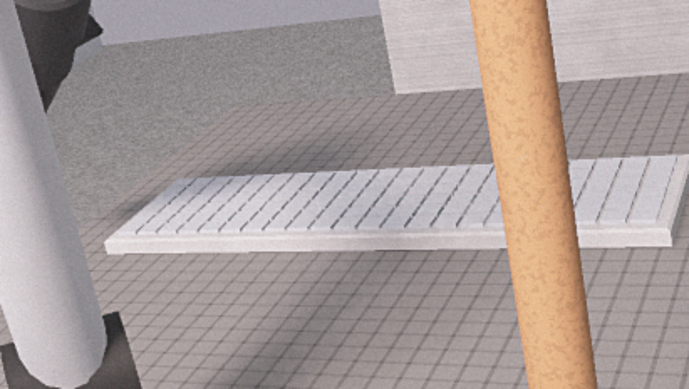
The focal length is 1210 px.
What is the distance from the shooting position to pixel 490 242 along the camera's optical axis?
85.0cm

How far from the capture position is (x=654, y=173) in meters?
0.883

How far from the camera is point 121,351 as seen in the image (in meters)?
0.561

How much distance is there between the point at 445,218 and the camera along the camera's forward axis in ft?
2.873

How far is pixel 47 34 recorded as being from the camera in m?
0.736

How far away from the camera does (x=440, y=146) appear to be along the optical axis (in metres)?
1.068

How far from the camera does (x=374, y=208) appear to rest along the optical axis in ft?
3.011

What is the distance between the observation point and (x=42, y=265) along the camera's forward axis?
0.504 m

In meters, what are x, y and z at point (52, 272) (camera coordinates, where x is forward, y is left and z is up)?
(0.509, 0.124, -0.033)

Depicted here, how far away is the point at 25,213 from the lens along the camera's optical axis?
485 mm
